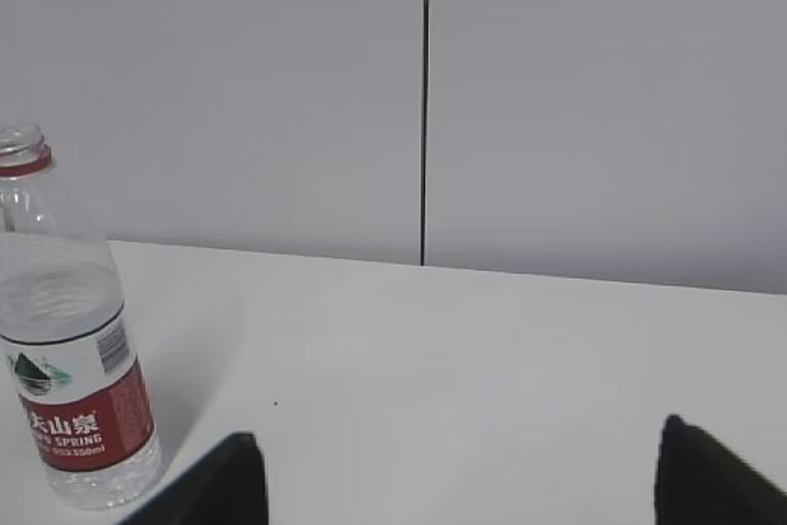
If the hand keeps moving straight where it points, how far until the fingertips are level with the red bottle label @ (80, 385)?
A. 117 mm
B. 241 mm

B

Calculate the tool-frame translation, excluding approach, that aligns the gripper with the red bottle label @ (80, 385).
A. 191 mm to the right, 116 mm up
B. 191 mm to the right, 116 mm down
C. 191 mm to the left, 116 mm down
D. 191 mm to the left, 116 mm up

C

